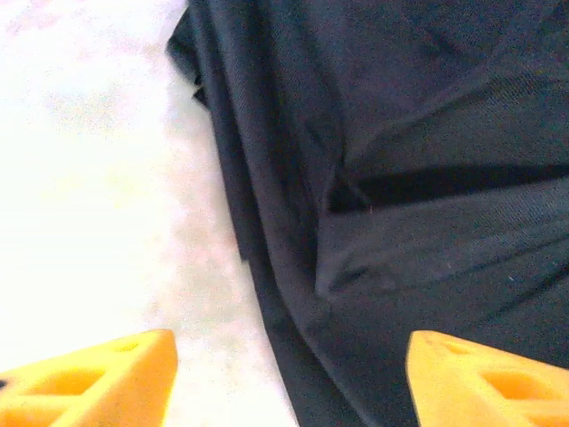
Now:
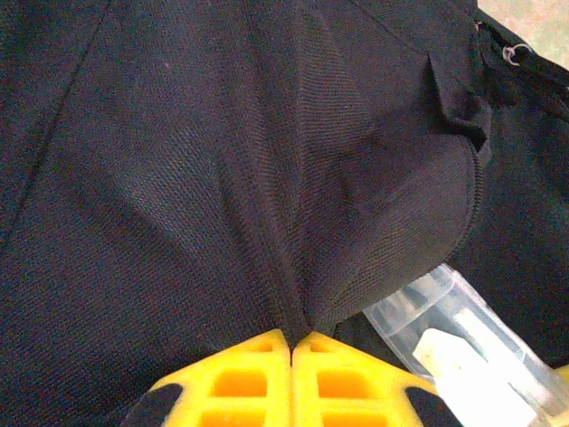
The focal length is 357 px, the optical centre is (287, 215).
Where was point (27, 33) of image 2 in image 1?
out of view
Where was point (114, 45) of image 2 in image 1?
out of view
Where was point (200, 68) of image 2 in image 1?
out of view
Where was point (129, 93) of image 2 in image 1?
out of view
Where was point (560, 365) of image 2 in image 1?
out of view
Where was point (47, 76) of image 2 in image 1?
out of view
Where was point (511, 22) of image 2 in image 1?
out of view
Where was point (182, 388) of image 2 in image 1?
on the gripper
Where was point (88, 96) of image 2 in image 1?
out of view
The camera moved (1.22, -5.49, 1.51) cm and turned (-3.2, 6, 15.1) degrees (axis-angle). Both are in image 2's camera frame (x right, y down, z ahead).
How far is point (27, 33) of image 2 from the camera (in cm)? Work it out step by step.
In image 1: out of view, so can't triangulate
Depth ~ 10.2 cm
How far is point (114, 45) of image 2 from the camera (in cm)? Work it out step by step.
In image 1: out of view, so can't triangulate
Depth ~ 10.1 cm
